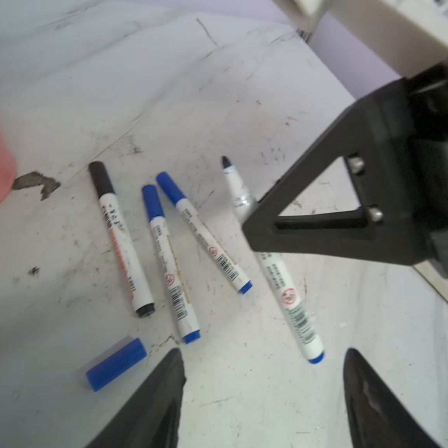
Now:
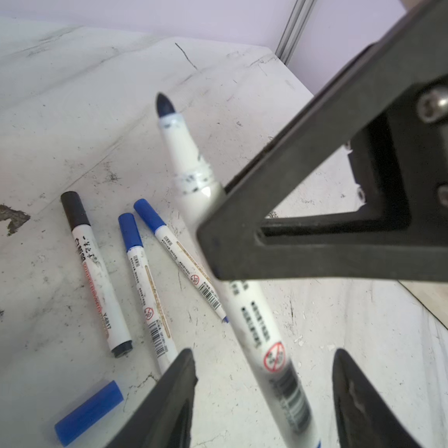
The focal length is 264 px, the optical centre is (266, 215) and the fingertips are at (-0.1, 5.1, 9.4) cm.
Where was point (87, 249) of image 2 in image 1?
[113, 216]
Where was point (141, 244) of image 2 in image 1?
[163, 214]
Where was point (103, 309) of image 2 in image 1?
[128, 273]
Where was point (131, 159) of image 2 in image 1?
[153, 133]
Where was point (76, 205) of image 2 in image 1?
[103, 175]
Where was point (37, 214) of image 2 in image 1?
[67, 181]
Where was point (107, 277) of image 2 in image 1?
[132, 243]
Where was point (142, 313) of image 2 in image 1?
[164, 279]
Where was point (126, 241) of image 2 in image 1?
[148, 211]
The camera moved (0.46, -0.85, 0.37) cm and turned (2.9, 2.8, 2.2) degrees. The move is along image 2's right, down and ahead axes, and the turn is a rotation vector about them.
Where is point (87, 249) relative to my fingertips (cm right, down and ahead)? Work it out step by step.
Same point in image 1: (113, 216)
Lens distortion: small, but non-square pixels can throw off triangulation
Estimated depth ~ 20.8 cm
Right of the camera ~ -14.2 cm
Down from the camera ~ 2.5 cm
Offset = (right, down, depth) - fingertips = (-14.2, 2.5, 20.8) - (-0.1, 5.1, 9.4) = (-14.1, -2.6, 11.4) cm
Between the fingers? no
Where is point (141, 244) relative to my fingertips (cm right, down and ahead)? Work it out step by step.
Same point in image 1: (163, 214)
Lens distortion: small, but non-square pixels can throw off triangulation
Estimated depth ~ 23.3 cm
Right of the camera ~ -11.0 cm
Down from the camera ~ 2.4 cm
Offset = (right, down, depth) - fingertips = (-11.0, 2.4, 23.3) - (-0.1, 5.1, 9.4) = (-10.9, -2.7, 13.9) cm
Between the fingers? no
